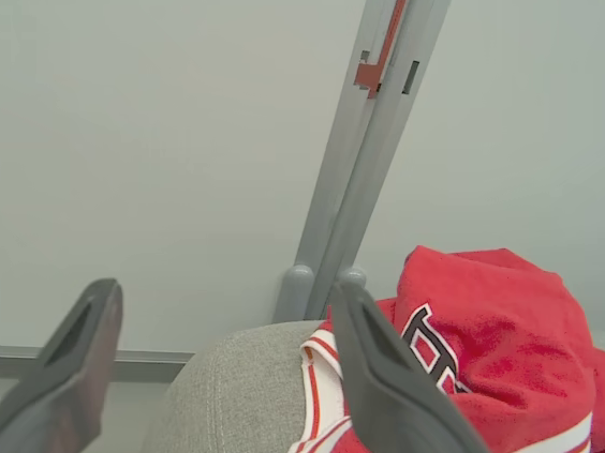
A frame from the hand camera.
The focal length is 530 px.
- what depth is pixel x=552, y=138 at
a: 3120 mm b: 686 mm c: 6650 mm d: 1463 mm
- b
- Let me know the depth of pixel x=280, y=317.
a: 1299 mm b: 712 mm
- b
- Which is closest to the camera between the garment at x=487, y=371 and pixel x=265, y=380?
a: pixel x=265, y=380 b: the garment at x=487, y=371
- b
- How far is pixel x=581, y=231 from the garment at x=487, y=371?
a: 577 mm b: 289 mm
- a
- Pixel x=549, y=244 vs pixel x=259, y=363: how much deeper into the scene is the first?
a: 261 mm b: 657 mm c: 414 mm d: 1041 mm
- c
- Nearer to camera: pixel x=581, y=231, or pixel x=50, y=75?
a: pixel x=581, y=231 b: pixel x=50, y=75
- b
